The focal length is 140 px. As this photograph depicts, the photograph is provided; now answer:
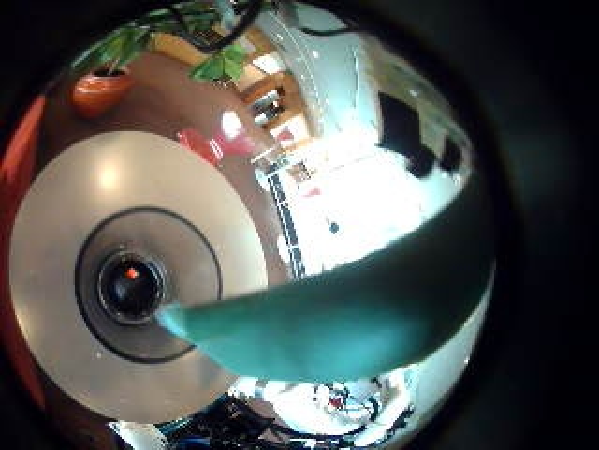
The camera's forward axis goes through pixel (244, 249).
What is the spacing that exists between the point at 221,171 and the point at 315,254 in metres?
2.761

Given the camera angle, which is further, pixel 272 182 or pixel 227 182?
pixel 272 182

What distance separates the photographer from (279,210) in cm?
335.7

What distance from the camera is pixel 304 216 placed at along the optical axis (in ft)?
11.268

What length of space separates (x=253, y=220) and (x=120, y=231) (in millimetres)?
2320

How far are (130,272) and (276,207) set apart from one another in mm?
3587

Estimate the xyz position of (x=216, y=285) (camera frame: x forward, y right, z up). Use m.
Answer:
(0.127, -0.026, -0.034)

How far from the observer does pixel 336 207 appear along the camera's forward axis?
421.0 centimetres

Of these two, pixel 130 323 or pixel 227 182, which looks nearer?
pixel 130 323

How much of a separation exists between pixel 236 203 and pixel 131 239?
54.8 centimetres

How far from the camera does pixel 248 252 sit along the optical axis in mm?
607

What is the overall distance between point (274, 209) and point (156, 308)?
3.411 meters

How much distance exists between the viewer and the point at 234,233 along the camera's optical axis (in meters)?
0.569

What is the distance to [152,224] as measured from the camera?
11.0 cm

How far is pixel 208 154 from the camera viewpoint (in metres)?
1.108

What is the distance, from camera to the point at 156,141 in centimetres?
34.7

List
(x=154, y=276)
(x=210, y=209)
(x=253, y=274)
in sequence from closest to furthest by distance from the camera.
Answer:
(x=154, y=276) → (x=210, y=209) → (x=253, y=274)

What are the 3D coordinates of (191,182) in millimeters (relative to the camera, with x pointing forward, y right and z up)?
(446, -183, 235)

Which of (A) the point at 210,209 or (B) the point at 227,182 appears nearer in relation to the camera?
(A) the point at 210,209

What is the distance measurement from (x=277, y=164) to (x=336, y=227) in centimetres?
227.3

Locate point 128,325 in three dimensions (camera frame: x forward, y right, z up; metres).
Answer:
(0.139, -0.156, -0.102)

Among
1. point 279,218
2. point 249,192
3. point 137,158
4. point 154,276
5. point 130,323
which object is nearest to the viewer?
point 130,323

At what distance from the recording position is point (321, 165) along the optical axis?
4036mm
